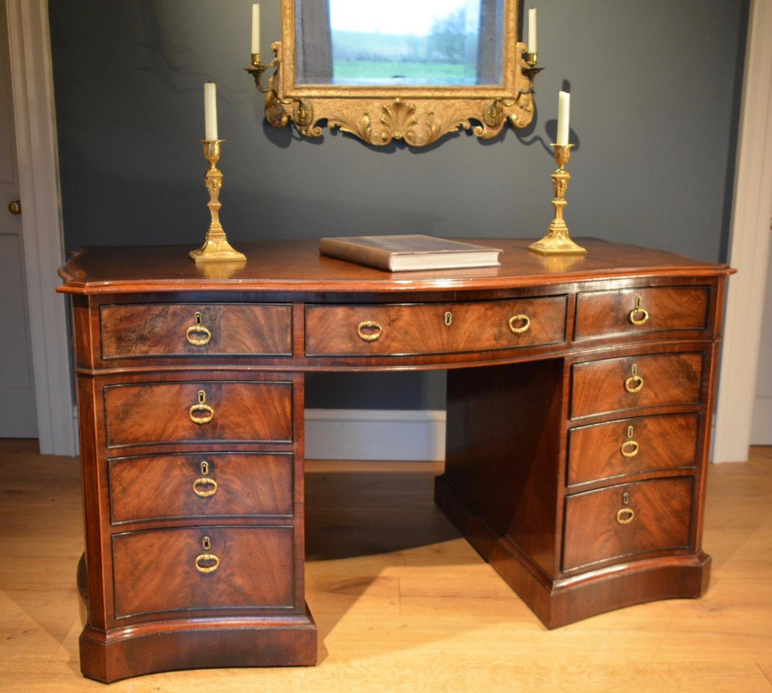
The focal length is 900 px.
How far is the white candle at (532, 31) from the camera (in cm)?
293.0
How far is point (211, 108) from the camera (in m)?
2.08
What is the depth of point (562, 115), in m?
2.33
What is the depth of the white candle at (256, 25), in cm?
282.6
